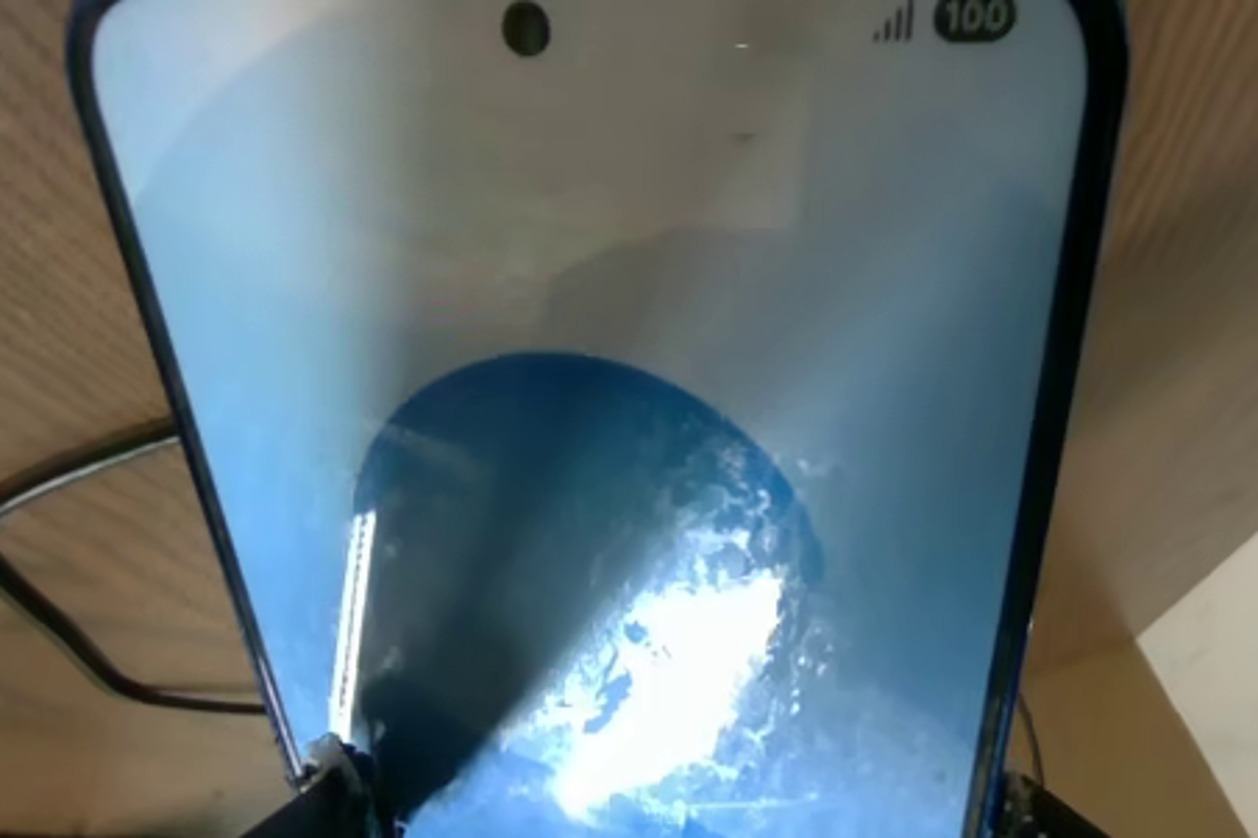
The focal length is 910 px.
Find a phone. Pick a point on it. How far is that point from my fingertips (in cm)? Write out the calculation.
Where the fingertips would meet: at (674, 821), depth ≈ 9.5 cm
Phone: at (610, 268), depth ≈ 6.9 cm
Forward = object depth - fingertip depth = 6.9 - 9.5 = -2.6 cm
Right of the fingertips ≈ -0.5 cm
Down from the fingertips ≈ -5.1 cm
Distance = √(forward² + right² + down²) = √((-2.6)² + (-0.5)² + (-5.1)²) = 5.7 cm
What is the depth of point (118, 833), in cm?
45.7
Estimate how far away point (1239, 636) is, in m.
0.739
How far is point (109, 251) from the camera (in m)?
0.153
